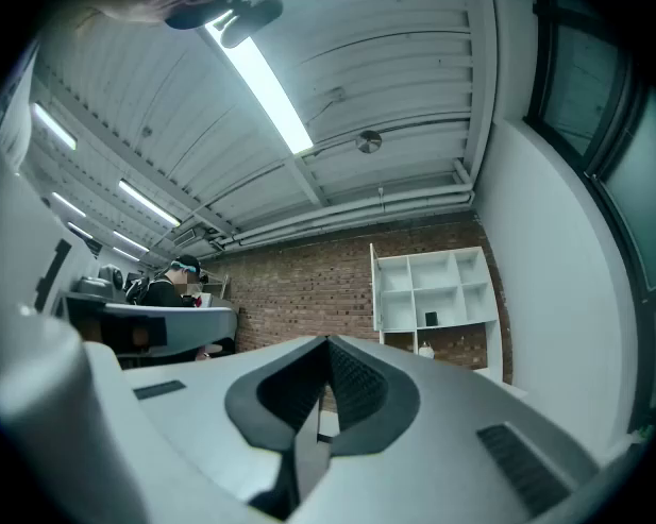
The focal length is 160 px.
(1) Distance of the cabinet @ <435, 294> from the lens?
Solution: 51.9 inches
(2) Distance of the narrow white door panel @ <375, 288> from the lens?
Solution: 44.1 inches
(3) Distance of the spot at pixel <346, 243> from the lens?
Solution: 79.5 inches
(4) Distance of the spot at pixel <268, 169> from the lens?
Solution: 65.3 inches
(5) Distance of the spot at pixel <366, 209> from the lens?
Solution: 68.1 inches
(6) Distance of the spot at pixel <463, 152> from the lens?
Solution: 46.6 inches
